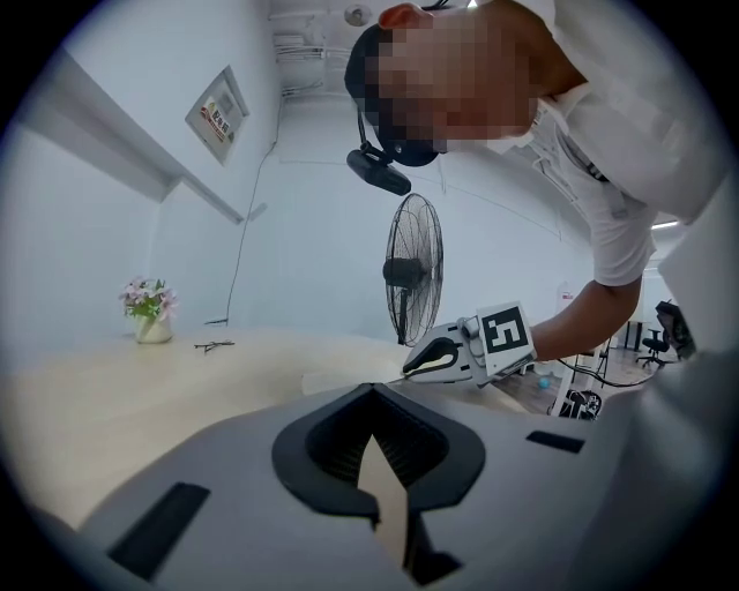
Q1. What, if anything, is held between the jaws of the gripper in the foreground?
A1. A thin, flat, pale beige piece

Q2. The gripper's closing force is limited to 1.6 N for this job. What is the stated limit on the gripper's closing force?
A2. 1.6 N

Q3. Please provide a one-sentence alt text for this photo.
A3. A fisheye view from a gripper shows a person in a white shirt and dark cap leaning over a pale table, with a fan and a vase of flowers nearby.

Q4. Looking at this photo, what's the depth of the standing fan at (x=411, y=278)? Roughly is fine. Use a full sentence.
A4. Relative to the camera, the standing fan at (x=411, y=278) sits at a depth of 95 cm.

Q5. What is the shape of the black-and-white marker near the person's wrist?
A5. Square

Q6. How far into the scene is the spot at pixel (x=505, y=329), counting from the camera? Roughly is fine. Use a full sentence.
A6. The estimated depth of the spot at pixel (x=505, y=329) from the camera is 19 cm.

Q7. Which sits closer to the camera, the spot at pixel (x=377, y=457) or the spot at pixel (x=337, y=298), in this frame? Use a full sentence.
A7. Between the spot at pixel (x=337, y=298) and the spot at pixel (x=377, y=457), the nearer to the camera turns out to be the spot at pixel (x=377, y=457).

